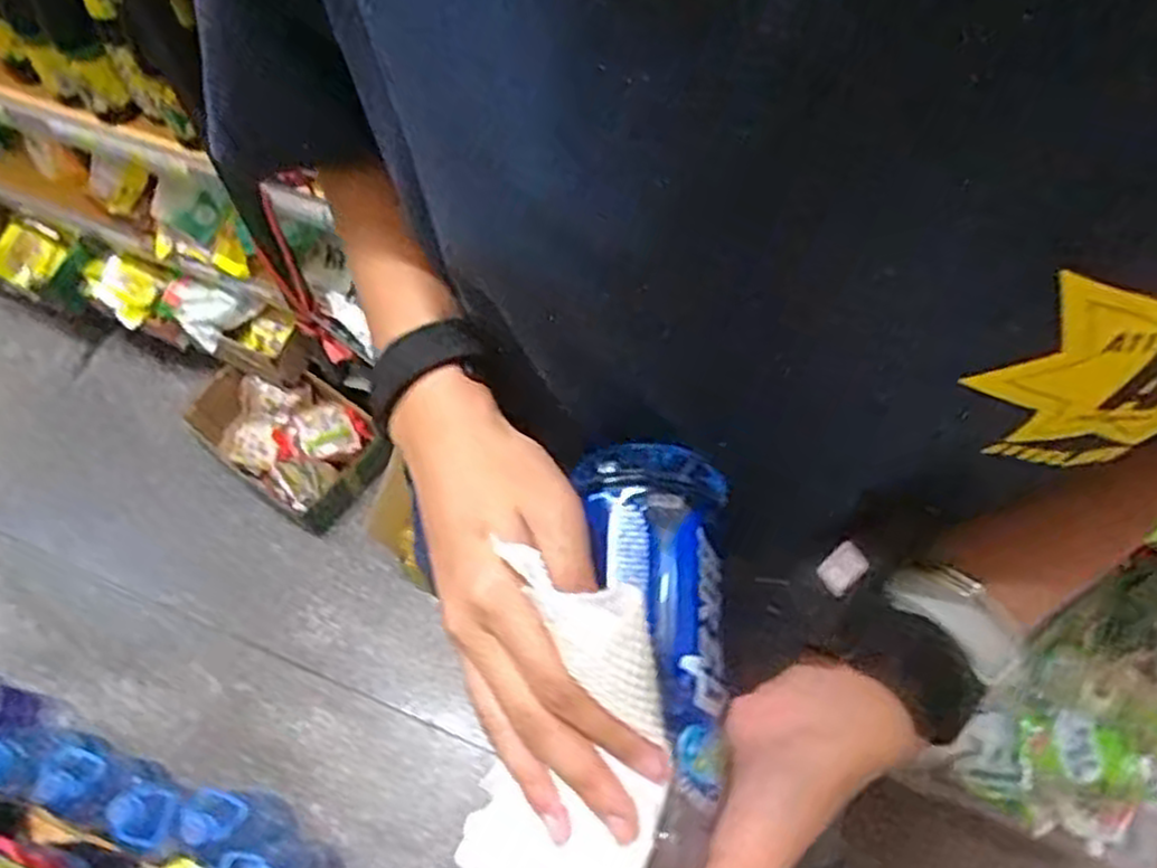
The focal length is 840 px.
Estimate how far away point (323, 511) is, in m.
1.367
